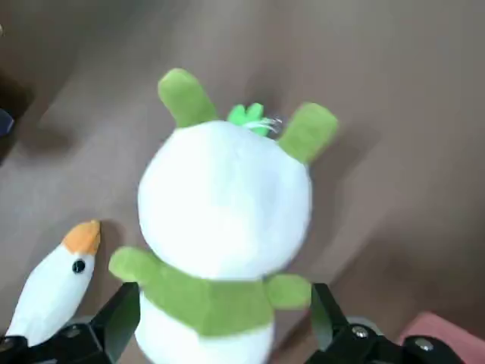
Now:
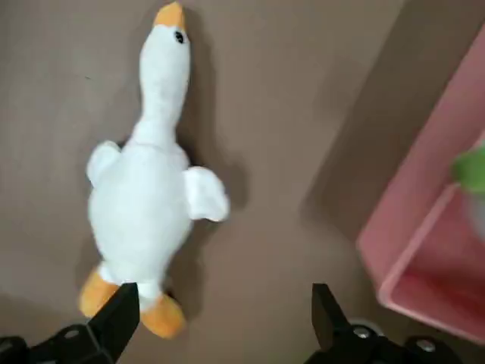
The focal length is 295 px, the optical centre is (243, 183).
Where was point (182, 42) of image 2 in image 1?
[81, 271]
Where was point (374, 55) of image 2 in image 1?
[292, 326]
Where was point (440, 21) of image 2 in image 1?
[365, 312]
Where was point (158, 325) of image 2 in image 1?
out of view
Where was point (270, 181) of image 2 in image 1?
out of view
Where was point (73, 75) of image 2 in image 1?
out of view
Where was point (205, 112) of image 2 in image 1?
hidden
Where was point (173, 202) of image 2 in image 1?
out of view
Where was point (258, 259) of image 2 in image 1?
out of view
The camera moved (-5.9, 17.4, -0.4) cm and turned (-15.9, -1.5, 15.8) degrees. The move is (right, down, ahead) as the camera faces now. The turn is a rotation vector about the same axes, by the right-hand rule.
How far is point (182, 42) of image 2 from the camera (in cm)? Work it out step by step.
Same point in image 1: (81, 271)
Lens distortion: small
With the camera's turn undone = (81, 271) rotated by (15.9, 1.5, -15.8) degrees = (117, 223)
Shift in y = 223 - 42 = 181 px
Pixels from centre = 223 - 183 = 40 px
Depth = (focal length * move down - pixels from centre * move ahead) / shift = (295 * 17.4 - 40 * (-0.4)) / 181 = (5133 - (-16)) / 181 = 5149 / 181 = 28.4 cm
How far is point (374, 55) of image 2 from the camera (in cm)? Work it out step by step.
Same point in image 1: (292, 326)
Lens distortion: small
With the camera's turn undone = (292, 326) rotated by (15.9, 1.5, -15.8) degrees = (319, 219)
Shift in y = 219 - 55 = 164 px
Pixels from centre = 219 - 183 = 36 px
Depth = (focal length * move down - pixels from centre * move ahead) / shift = (295 * 17.4 - 36 * (-0.4)) / 164 = (5133 - (-14.4)) / 164 = 5147.4 / 164 = 31.4 cm
